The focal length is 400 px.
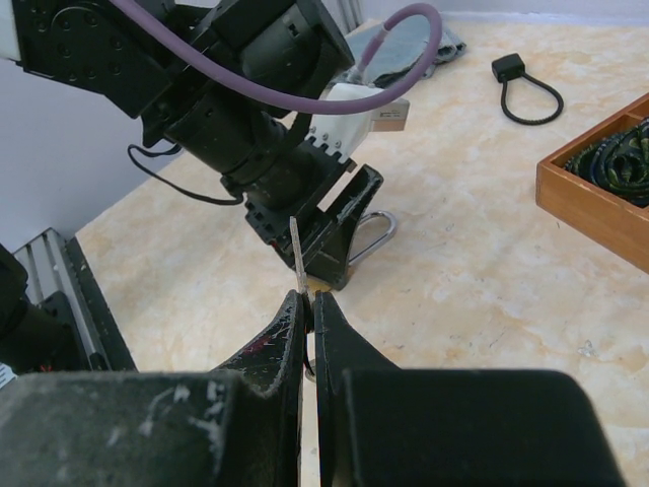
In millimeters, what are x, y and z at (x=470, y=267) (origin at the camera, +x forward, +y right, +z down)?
(344, 126, 18)

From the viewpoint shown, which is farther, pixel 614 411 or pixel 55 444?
pixel 614 411

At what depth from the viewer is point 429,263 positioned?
0.361 metres

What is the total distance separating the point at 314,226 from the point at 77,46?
18.0 cm

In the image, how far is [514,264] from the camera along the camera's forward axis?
0.331 m

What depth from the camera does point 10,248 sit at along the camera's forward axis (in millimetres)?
658

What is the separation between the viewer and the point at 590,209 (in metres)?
0.304

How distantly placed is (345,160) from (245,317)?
7.49 inches

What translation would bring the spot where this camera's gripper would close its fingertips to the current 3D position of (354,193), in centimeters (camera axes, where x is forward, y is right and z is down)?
(15.7, 2.7, -6.1)

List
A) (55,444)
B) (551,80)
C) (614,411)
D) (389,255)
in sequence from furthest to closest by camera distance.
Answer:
(551,80)
(389,255)
(614,411)
(55,444)

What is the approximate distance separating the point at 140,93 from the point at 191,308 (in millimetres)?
267

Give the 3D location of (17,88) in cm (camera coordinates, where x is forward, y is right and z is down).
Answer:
(57.7, -45.1, -23.2)

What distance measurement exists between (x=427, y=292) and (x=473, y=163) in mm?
171

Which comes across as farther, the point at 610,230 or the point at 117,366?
the point at 117,366

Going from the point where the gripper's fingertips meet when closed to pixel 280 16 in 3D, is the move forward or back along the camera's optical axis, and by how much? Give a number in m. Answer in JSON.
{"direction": "forward", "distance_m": 0.063}

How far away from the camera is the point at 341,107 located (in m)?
0.215

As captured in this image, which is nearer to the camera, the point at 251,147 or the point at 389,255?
the point at 251,147

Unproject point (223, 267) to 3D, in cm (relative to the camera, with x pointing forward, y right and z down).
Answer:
(45.6, -11.6, 2.4)

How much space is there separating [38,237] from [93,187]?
0.125 m

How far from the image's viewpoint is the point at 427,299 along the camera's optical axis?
33.7cm

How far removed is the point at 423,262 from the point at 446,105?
0.858 feet

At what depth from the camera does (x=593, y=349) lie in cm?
26.7

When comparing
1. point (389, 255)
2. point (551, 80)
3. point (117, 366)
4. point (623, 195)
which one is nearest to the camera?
point (623, 195)

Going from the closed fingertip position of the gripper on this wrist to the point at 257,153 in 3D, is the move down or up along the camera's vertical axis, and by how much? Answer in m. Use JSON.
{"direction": "up", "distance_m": 0.081}

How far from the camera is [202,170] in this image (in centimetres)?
62.8

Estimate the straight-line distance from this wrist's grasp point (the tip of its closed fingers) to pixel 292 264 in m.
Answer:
0.164

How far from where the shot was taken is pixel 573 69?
47.6cm
